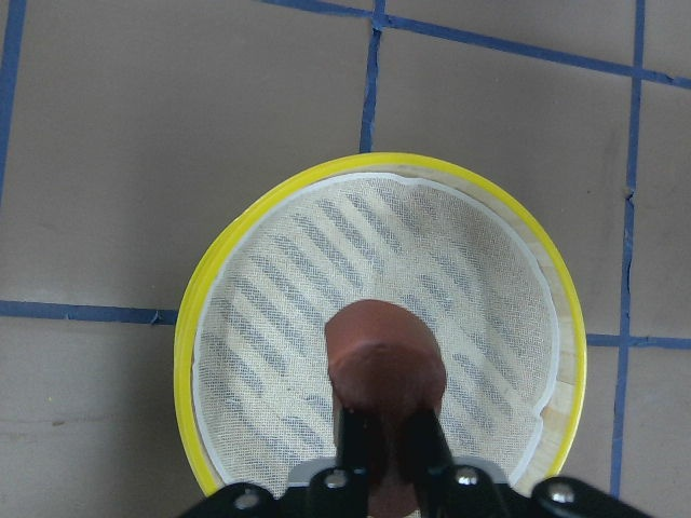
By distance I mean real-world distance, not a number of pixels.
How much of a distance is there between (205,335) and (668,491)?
43.1 centimetres

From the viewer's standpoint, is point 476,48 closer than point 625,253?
Yes

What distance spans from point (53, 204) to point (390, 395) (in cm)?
28.9

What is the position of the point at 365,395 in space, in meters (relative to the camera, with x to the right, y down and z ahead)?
(0.005, 0.038, 0.143)

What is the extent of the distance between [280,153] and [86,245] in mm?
145

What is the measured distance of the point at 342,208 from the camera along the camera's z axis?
280mm

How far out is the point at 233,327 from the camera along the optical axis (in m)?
0.266

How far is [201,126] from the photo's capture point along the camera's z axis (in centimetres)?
35.3

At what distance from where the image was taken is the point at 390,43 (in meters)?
0.388

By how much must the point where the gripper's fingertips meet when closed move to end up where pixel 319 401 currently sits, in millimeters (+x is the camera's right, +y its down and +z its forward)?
(-29, 21, 117)

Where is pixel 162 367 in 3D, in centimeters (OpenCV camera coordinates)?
(-12.8, 7.3, 34.4)

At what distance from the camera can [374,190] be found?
0.282m

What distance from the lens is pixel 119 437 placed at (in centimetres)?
33.6

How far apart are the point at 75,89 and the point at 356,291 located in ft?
0.772

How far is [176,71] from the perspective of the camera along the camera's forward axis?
1.149 ft

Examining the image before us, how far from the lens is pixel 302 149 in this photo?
36.9cm

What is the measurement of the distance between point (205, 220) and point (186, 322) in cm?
11.9

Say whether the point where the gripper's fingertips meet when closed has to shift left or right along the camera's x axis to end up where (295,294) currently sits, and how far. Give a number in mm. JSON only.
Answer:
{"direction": "left", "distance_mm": 42}

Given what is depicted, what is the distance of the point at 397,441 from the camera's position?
14.4 cm

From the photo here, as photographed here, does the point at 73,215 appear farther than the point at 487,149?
No

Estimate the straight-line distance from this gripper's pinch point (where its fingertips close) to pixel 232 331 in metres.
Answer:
0.130

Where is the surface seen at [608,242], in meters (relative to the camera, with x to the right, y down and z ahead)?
(0.223, -0.016, 0.429)

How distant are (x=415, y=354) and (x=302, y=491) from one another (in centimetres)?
4.9

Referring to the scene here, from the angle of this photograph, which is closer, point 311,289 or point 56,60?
point 311,289

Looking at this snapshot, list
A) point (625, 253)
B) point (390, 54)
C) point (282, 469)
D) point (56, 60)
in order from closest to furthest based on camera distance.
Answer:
point (282, 469)
point (56, 60)
point (390, 54)
point (625, 253)

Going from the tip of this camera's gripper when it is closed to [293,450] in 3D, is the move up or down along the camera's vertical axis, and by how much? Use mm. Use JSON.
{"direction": "down", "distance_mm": 46}

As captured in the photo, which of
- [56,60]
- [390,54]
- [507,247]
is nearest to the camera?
[507,247]
